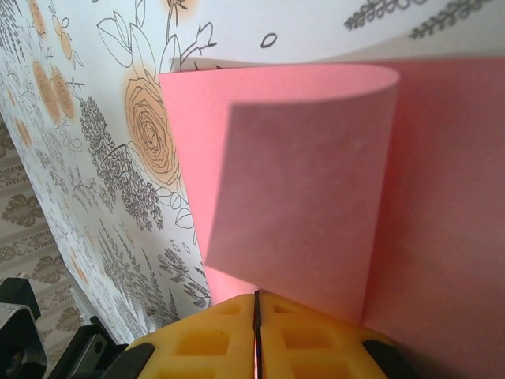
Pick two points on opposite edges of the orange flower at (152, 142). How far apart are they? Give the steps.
Actual size ≈ 3.9 cm
Edge pixels: (137, 79), (163, 184)
Size in pixels = √((163 - 137)² + (184 - 79)²) = 108 px
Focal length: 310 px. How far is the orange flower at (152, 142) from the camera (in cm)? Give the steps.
Depth = focal length · actual size / size in pixels = 310 · 3.9 / 108 = 11.2 cm
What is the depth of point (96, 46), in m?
0.119
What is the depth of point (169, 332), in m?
0.067
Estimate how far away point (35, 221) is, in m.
0.610
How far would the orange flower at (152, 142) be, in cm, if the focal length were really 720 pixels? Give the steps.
Depth = focal length · actual size / size in pixels = 720 · 3.9 / 108 = 26.0 cm
